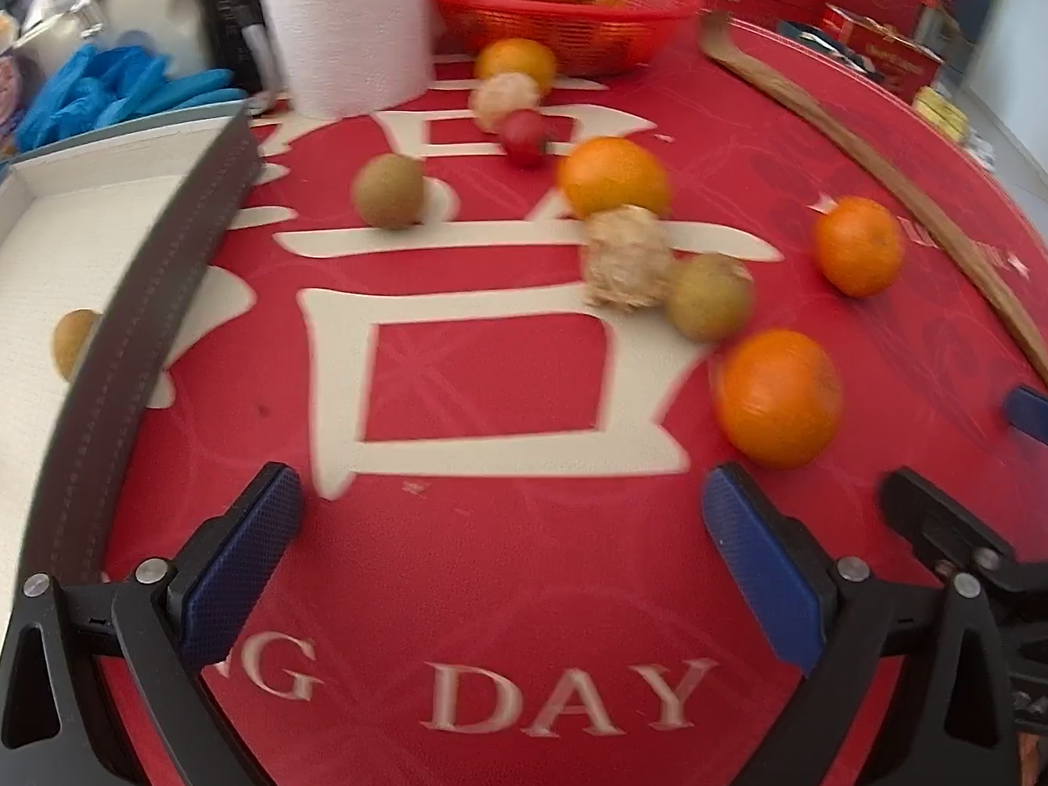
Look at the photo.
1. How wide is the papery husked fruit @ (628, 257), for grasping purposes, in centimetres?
I'd say 2.7 centimetres.
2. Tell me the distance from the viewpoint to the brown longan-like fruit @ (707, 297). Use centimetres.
Roughly 12.3 centimetres from the viewpoint.
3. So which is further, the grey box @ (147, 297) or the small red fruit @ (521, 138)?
The more distant is the small red fruit.
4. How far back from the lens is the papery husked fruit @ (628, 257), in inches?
Depth: 5.1 inches.
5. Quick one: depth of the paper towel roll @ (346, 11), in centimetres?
I'd say 16.9 centimetres.
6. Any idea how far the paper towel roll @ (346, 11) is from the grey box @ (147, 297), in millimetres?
Around 145 millimetres, point to point.
